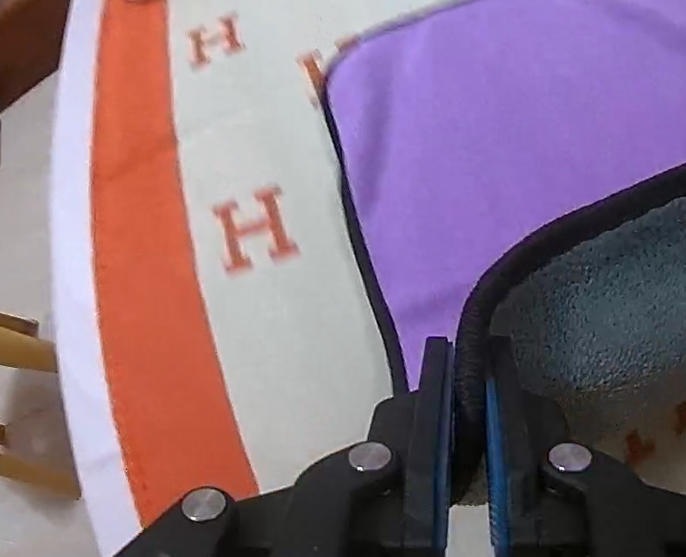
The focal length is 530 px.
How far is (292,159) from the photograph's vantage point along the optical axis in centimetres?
31.3

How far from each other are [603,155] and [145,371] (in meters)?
0.285

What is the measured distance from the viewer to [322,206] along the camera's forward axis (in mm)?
296

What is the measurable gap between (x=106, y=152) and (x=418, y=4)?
25.3 centimetres

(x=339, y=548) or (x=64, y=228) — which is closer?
(x=339, y=548)

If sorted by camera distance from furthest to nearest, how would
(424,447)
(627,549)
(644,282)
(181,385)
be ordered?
(181,385), (644,282), (424,447), (627,549)

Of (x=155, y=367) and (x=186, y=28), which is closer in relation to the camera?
(x=155, y=367)

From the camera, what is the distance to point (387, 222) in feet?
0.903

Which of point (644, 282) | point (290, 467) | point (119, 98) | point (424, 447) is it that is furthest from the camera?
point (119, 98)

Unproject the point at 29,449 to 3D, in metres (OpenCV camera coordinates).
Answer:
(-0.882, 0.480, 1.228)

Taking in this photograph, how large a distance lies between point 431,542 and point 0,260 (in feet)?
5.989

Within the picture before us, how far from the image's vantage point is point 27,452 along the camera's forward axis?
1.228 m

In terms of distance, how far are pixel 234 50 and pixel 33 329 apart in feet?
4.235

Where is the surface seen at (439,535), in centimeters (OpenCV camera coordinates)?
(1.2, 3.7, 6.8)

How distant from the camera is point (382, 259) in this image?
27.0cm

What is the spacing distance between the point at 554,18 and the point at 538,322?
0.851 feet

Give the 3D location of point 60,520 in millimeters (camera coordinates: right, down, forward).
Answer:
(-759, 629, 1136)

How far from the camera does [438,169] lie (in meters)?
0.276

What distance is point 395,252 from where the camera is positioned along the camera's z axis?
0.882ft

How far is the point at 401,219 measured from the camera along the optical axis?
27.3 centimetres

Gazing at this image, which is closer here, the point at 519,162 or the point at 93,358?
the point at 519,162

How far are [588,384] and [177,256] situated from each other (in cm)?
25.7

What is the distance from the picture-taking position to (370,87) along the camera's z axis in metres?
0.307
